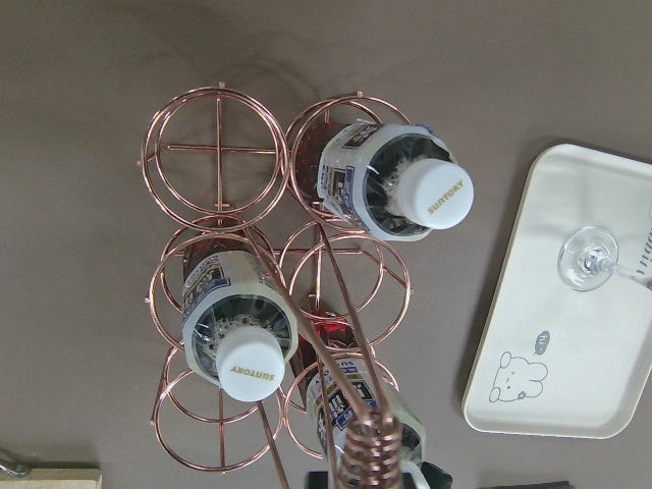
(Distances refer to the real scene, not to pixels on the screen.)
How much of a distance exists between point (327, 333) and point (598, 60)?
359mm

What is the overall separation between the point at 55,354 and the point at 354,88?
1.123ft

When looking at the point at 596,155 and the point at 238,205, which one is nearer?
the point at 238,205

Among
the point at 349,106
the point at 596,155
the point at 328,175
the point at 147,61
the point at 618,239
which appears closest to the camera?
the point at 328,175

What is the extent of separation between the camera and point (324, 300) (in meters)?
0.44

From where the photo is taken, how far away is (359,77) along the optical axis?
1.319 feet

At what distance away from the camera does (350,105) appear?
405 mm

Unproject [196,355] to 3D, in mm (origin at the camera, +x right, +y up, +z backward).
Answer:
(-73, -61, -267)

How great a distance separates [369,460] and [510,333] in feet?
0.98

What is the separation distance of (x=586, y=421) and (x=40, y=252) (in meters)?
0.59

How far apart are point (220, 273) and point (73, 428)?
253 millimetres

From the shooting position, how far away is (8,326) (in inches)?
15.47

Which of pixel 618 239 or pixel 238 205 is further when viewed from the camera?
pixel 618 239

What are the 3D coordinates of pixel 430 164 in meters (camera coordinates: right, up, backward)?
(0.051, 0.040, -0.231)

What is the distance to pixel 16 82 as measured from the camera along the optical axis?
35.2 cm

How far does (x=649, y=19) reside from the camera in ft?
1.45

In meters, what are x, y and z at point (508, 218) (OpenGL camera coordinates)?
(0.178, 0.028, -0.464)

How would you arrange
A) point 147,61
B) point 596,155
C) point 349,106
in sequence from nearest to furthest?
1. point 147,61
2. point 349,106
3. point 596,155

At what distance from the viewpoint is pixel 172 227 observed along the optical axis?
1.316 feet

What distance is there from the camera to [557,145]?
454 mm

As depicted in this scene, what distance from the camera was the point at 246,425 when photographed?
0.46 m

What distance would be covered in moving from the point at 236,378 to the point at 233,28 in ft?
0.91

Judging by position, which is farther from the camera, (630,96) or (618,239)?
(618,239)
